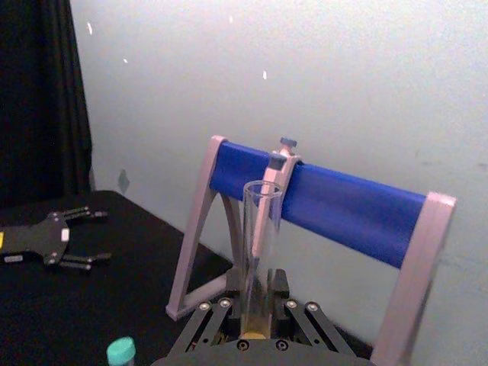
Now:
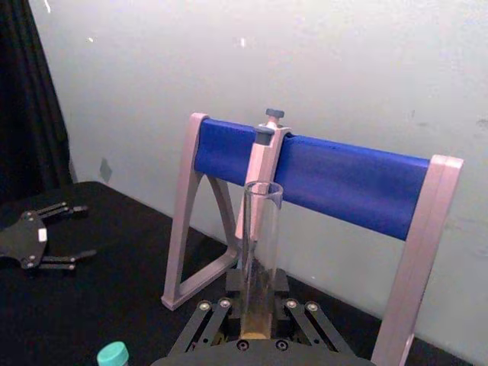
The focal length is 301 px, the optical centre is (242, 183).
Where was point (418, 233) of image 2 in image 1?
[412, 263]
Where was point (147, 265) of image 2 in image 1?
[155, 275]
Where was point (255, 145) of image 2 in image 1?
[267, 169]
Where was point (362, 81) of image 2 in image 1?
[372, 119]
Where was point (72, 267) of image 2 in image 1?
[88, 267]
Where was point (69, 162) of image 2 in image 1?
[90, 170]
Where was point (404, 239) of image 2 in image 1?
[399, 267]
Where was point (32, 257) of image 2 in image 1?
[54, 254]
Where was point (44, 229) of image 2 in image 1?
[67, 230]
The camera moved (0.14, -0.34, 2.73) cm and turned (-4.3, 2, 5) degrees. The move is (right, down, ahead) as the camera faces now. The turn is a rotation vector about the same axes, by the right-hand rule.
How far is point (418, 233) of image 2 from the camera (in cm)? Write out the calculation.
Same point in image 1: (412, 263)
Lens distortion: small
Corrected for the turn = (412, 263) rotated by (4.3, -2, -5) degrees = (401, 224)
Parallax in x = 401 - 418 = -17 px
Pixels from centre = 401 - 242 = 159 px
Depth = (focal length · move right - pixels from centre · move ahead) / parallax = (301 · 0.14 - 159 · 2.73) / (-17) = (42.14 - 434.07) / (-17) = -391.93 / (-17) = 23.1 cm
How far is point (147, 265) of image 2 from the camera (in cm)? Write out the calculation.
Same point in image 1: (155, 275)
Lens distortion: small
Corrected for the turn = (155, 275) rotated by (4.3, -2, -5) degrees = (153, 259)
Parallax in x = 153 - 147 = 6 px, too small to triangulate
Depth by eye ≈ 53.1 cm
